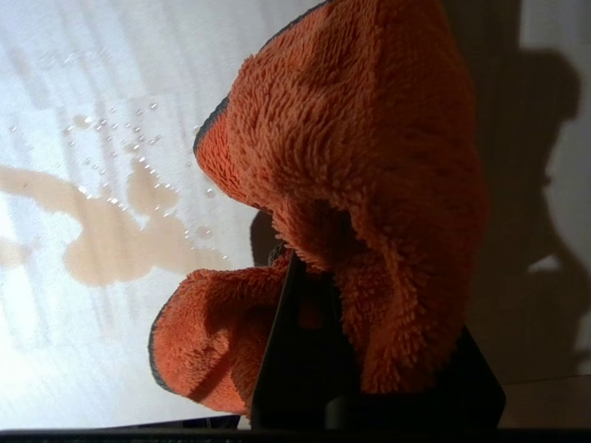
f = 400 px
the brownish wet stain at [112, 240] depth estimate (cm): 21.3
farther object (pixel [109, 272] | pixel [513, 65]): pixel [109, 272]
depth at pixel [228, 63] (cm): 17.7
camera range to pixel [74, 127] (cm): 19.2
pixel [577, 251] z distance from camera (cm): 20.2
pixel [167, 58] depth from viewpoint (cm): 17.8
lens-to-pixel [586, 71] distance (cm): 17.0
